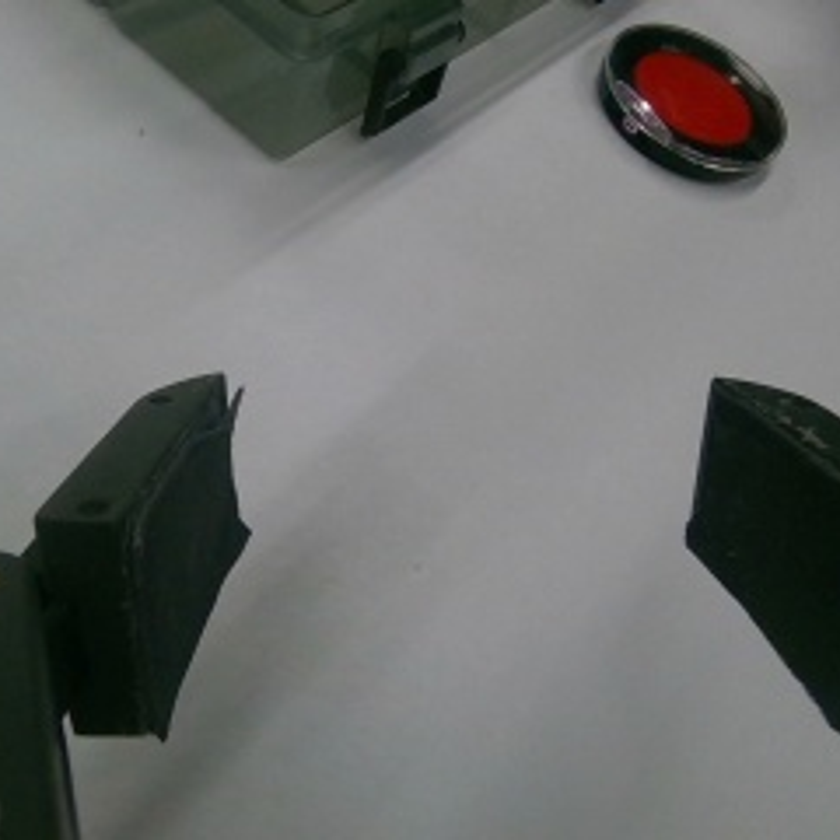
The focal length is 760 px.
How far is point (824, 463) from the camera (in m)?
0.07
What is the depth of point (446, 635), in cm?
14.5
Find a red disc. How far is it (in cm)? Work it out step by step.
Pixel: (691, 92)
Endpoints: (634, 68), (750, 126)
Size in pixels = sqrt((750 - 634)^2 + (126 - 68)^2) = 130 px
True size: about 4.1 cm
Depth = focal length * true size / size in pixels = 760 * 4.1 / 130 = 24.0 cm
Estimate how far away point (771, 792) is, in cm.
14.7
